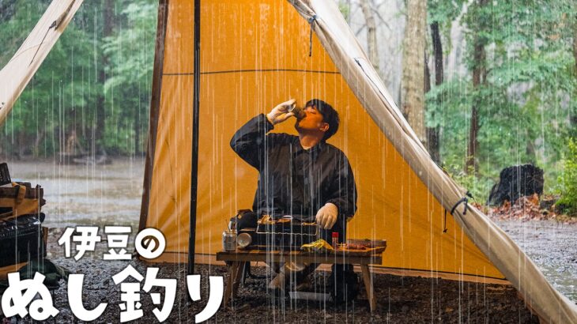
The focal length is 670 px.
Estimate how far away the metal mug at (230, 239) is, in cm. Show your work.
Opposite edges: (229, 231), (229, 251)
Actual span ≈ 12.6 cm
Span in pixels = 251 - 231 = 20 px
Depth = focal length * actual span / span in pixels = 670 * 12.6 / 20 = 422.1 cm
